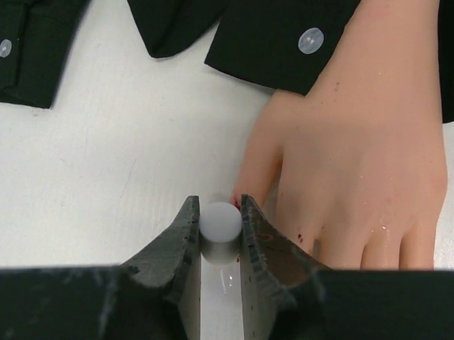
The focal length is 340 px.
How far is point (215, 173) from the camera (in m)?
0.184
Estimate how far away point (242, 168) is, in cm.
16.4
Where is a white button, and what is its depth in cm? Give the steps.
Location: (310, 41)
Edges: (301, 50), (320, 31)
Apparent size = √((320 - 301)² + (50 - 31)²) = 27 px
Physical size ≈ 1.1 cm
Distance = focal length × physical size / apparent size = 340 × 1.1 / 27 = 13.9 cm
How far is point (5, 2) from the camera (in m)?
0.217
